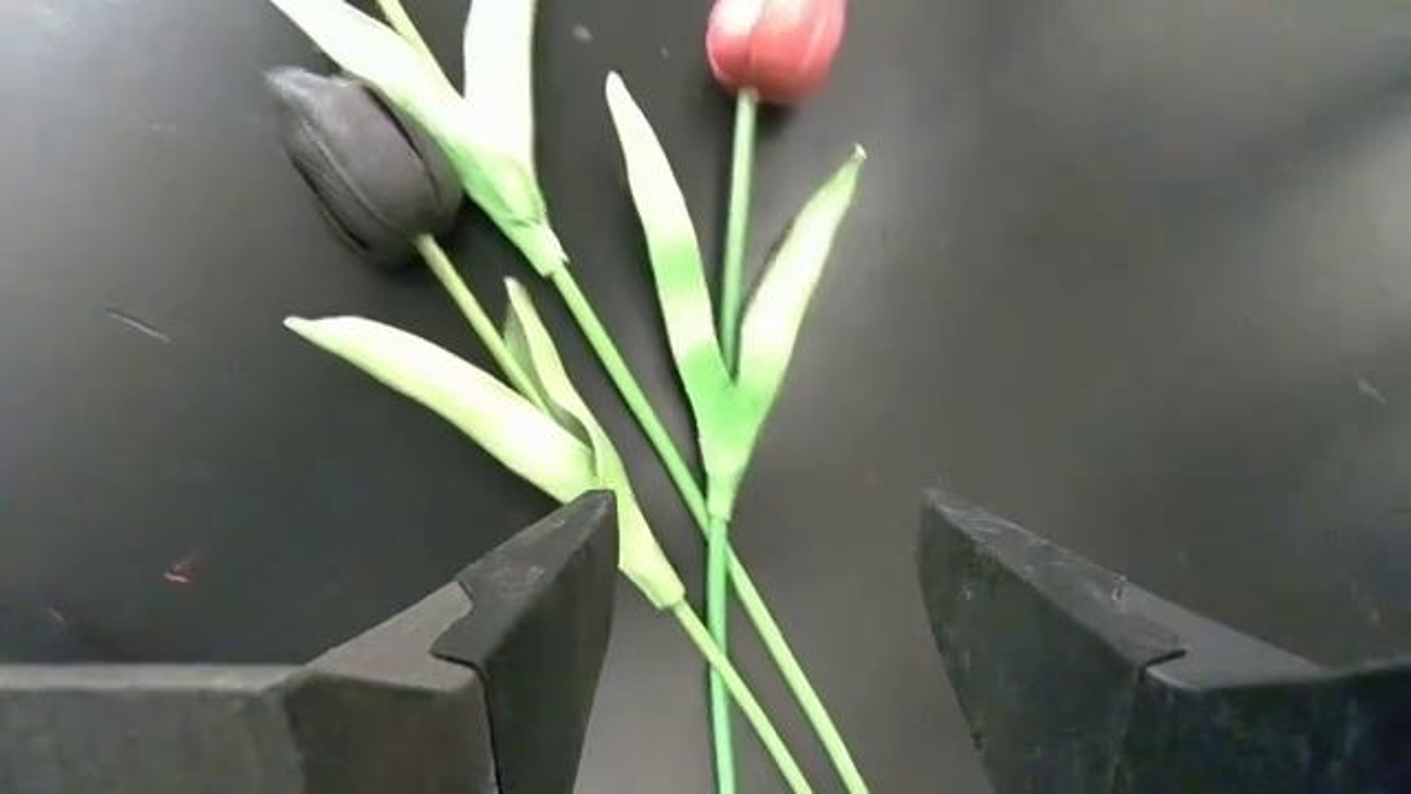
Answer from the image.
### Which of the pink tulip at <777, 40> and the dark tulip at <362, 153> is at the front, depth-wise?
dark tulip

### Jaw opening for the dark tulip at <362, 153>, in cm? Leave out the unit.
2.8

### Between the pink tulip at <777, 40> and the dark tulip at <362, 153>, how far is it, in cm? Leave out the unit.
10.8

